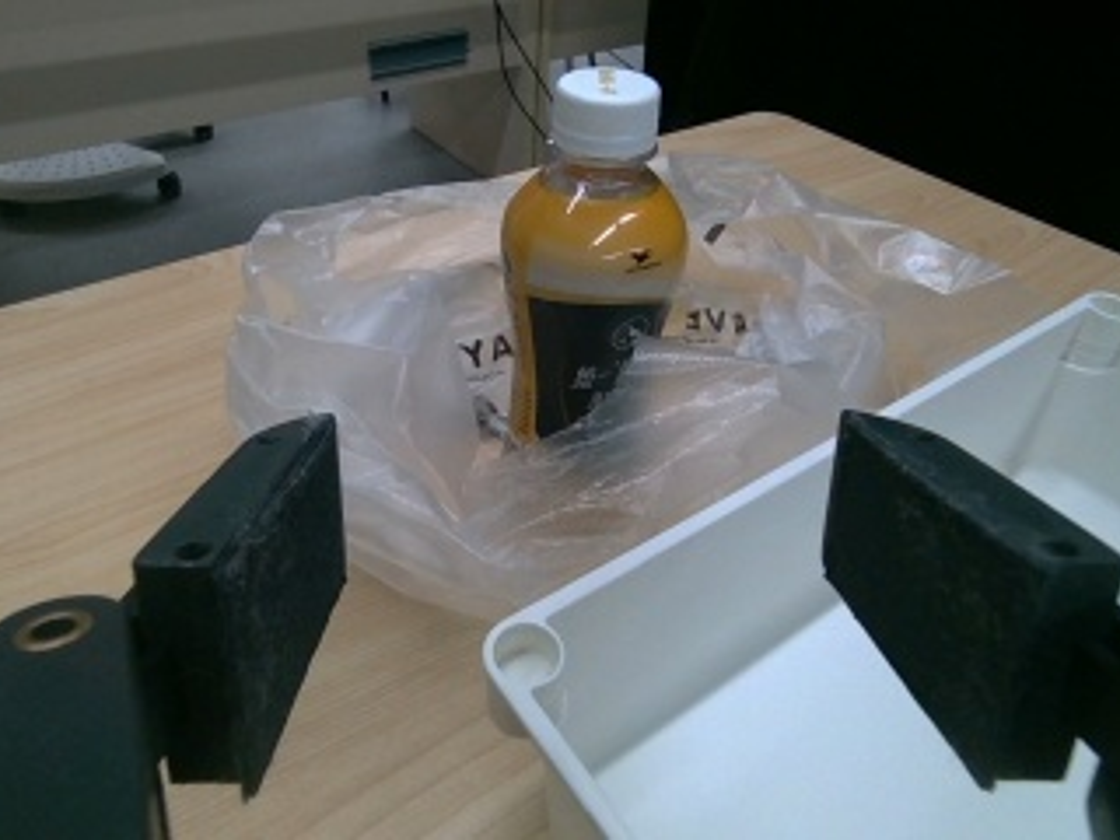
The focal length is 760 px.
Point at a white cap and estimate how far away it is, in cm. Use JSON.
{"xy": [607, 99], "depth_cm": 20.3}
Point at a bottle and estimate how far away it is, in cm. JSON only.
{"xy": [593, 218], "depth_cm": 21.8}
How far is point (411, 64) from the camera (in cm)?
147.4
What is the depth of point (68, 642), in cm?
6.3
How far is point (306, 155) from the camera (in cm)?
198.7
